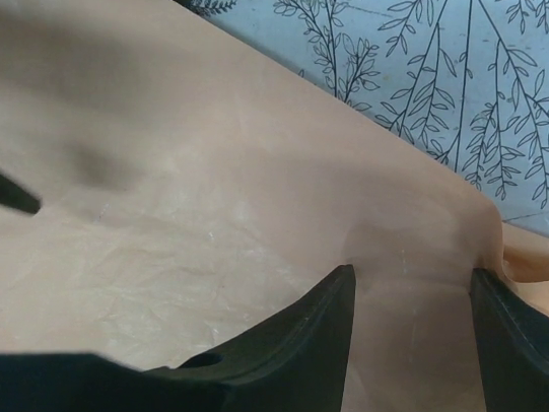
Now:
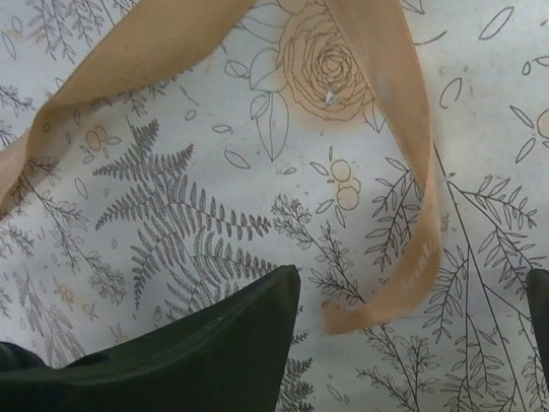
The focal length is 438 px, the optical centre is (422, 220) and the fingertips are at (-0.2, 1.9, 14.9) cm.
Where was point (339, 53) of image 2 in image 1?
out of view
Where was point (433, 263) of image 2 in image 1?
out of view
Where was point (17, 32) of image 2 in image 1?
out of view
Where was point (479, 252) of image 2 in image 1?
out of view
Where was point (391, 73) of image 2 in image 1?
out of view
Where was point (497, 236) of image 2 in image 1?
out of view
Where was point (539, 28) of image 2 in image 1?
out of view
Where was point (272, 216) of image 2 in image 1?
out of view
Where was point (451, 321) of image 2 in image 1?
[415, 29]
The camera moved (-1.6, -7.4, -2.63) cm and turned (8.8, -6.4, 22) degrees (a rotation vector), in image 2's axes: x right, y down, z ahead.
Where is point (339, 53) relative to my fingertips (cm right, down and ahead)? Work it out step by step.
Same point in image 1: out of view, so can't triangulate
Depth ≈ 14.9 cm
Right of the camera = (x - centre x) * depth / focal length = (339 - 422) * 14.9 / 438 = -2.8 cm
Down from the camera = (y - centre y) * depth / focal length = (53 - 220) * 14.9 / 438 = -5.7 cm
Offset = (right, down, depth) - fingertips = (-2.8, -5.7, 14.9) - (-0.2, 1.9, 14.9) = (-2.6, -7.6, 0.0) cm
Between the fingers? no
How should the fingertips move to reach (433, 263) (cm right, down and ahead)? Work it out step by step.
Same point in image 1: out of view, so can't triangulate
Depth ≈ 16.1 cm
Right of the camera = (x - centre x) * depth / focal length = (433 - 422) * 16.1 / 438 = 0.4 cm
Down from the camera = (y - centre y) * depth / focal length = (263 - 220) * 16.1 / 438 = 1.6 cm
Offset = (right, down, depth) - fingertips = (0.4, 1.6, 16.1) - (-0.2, 1.9, 14.9) = (0.6, -0.3, 1.2) cm
Between the fingers? maybe
